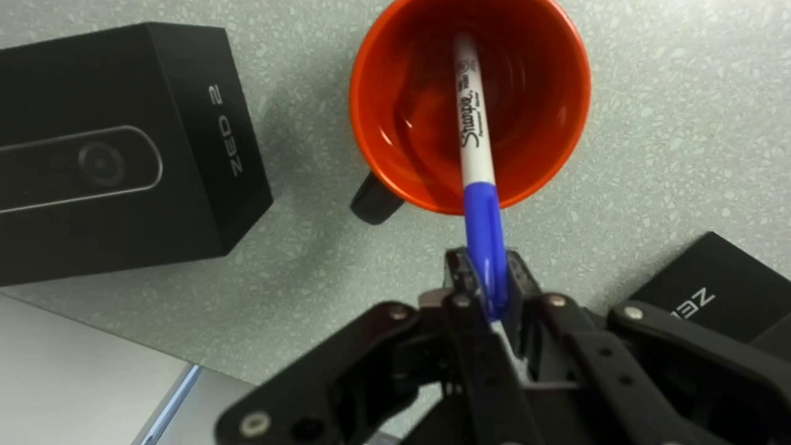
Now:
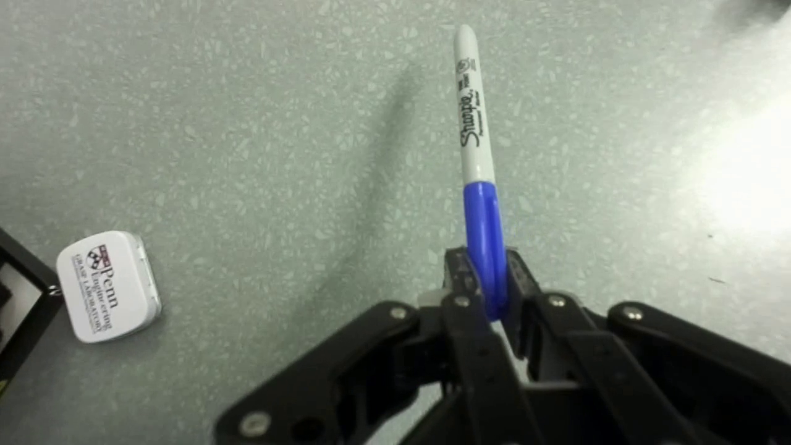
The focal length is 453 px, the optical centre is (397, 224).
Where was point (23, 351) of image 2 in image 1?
out of view
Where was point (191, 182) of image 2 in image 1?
out of view
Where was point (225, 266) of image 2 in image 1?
out of view
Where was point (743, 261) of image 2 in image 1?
out of view
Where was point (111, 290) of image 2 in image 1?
out of view
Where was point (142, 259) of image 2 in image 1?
out of view
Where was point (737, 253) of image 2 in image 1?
out of view
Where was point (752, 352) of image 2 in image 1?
on the gripper
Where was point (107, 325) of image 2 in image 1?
out of view
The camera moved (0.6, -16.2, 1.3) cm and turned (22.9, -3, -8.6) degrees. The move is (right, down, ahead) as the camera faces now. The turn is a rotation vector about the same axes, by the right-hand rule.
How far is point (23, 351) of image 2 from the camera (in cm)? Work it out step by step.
Same point in image 1: out of view, so can't triangulate
Depth by eye ≈ 27.6 cm
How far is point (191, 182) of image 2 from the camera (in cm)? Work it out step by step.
Same point in image 1: out of view, so can't triangulate
Depth by eye ≈ 26.8 cm
